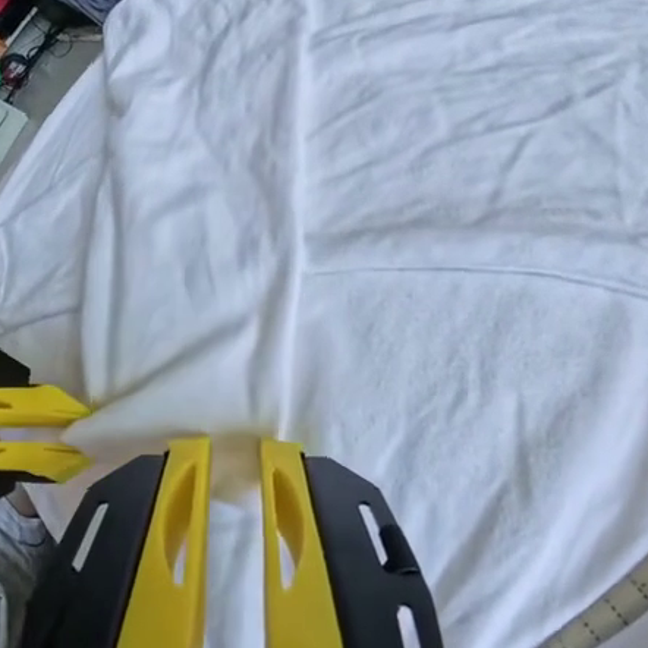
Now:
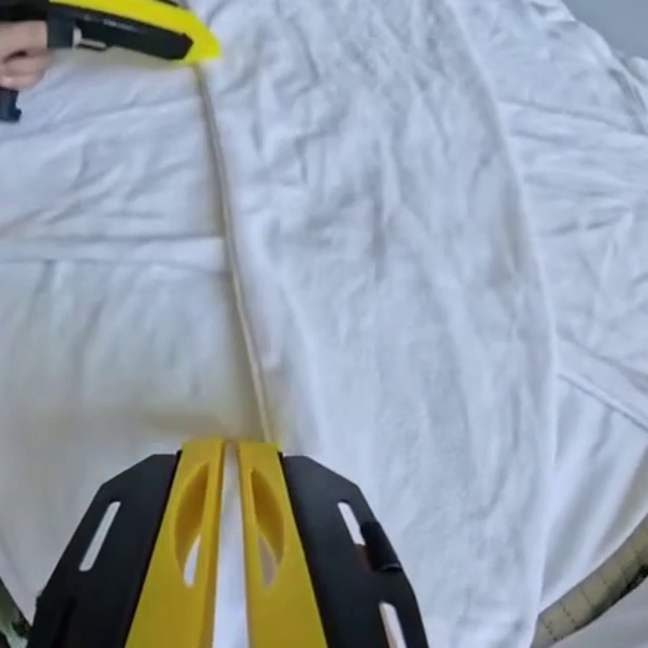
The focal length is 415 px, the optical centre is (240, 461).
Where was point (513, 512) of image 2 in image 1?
[569, 458]
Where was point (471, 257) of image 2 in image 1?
[458, 174]
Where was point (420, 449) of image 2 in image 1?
[440, 406]
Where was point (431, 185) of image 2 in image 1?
[397, 113]
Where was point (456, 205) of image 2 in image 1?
[430, 124]
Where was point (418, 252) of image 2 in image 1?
[398, 190]
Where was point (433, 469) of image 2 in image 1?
[459, 426]
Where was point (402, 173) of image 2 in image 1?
[363, 113]
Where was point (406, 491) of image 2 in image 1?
[433, 456]
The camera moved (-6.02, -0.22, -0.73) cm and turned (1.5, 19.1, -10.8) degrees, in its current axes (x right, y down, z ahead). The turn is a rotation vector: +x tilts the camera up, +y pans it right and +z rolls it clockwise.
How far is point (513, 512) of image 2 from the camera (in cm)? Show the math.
In image 1: (569, 458)
Lens distortion: too large to triangulate
Depth ≈ 19.0 cm
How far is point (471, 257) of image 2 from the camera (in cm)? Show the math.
In image 1: (458, 174)
Lens distortion: too large to triangulate
Depth ≈ 20.3 cm
